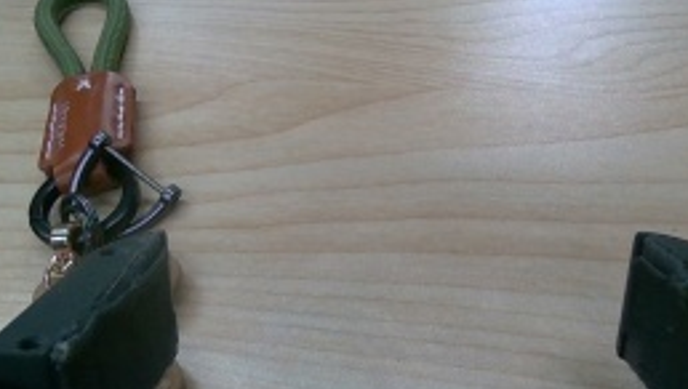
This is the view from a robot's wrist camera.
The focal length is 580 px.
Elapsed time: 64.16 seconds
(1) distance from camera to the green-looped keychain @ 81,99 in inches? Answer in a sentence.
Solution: The range from the camera to the green-looped keychain @ 81,99 is 6.4 in.
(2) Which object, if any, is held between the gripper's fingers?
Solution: Nothing; the space between them is empty
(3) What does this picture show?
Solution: A keychain with a green cord loop, a brown leather-like piece and dark metal hardware lies on a light wood-grain surface, with two dark gripper fingers in the foreground.
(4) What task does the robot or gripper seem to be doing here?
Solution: Possibly reaching for a keychain
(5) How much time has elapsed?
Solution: The elapsed time is 64.16 seconds.
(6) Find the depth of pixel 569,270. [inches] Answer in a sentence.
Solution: Pixel 569,270 sits 4.8 in from the camera.
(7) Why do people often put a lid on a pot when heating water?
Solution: A lid traps heat, so the water boils sooner.
